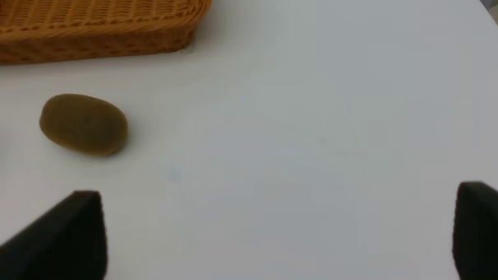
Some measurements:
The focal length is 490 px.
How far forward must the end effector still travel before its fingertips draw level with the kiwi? 28.7 centimetres
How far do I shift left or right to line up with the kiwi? left by 15.6 centimetres
